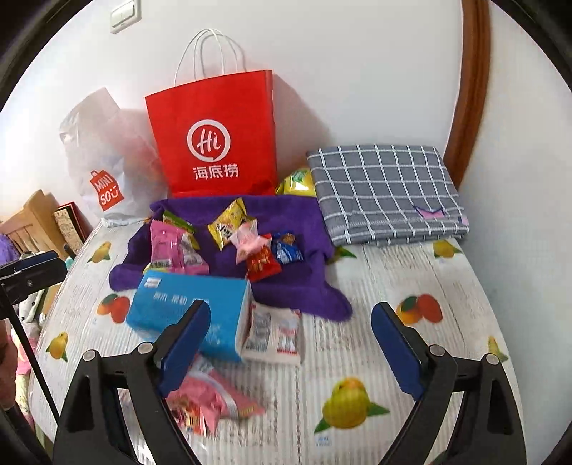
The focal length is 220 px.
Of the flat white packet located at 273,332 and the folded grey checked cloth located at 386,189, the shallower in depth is the flat white packet.
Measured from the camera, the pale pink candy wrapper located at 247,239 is 311 millimetres away.
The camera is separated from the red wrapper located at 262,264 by 314 millimetres.
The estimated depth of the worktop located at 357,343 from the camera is 248 millimetres.
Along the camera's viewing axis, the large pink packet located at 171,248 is 293 millimetres out.
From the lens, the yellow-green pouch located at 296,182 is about 432 millimetres away.
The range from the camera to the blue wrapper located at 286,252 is 336 millimetres.
